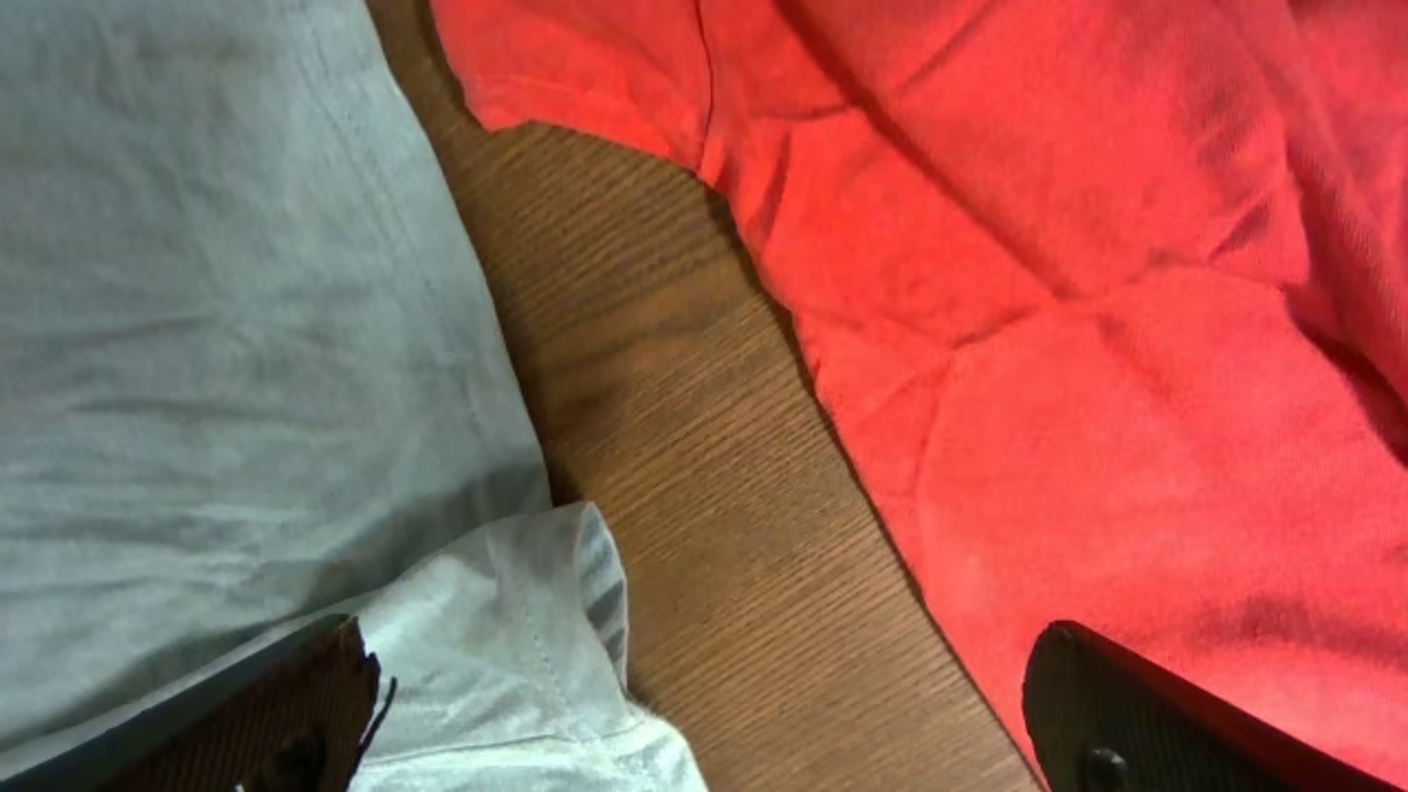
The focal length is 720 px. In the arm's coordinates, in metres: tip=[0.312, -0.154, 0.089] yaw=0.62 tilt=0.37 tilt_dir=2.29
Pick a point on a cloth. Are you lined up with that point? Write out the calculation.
Cloth: pixel (1068, 190)
Where the gripper would land: (713, 503)
Offset right in the picture ≈ 0.086 m
Offset up in the picture ≈ 0.080 m
Picture right, in the arm's axes = (cos(yaw), sin(yaw)) = (cos(0.62), sin(0.62)) = (0.814, 0.581)
Picture up, in the arm's axes = (-sin(yaw), cos(yaw)) = (-0.581, 0.814)
Move = offset right · picture right + offset up · picture up = 0.086 · (0.814, 0.581) + 0.080 · (-0.581, 0.814) = (0.024, 0.115) m
Goal = tip + move = (0.312, -0.154) + (0.024, 0.115) = (0.336, -0.039) m
Length of the move = √(0.024² + 0.115²) = 0.117 m
Lined up (within 0.02 m)? 0.117 ≥ 0.02, so no
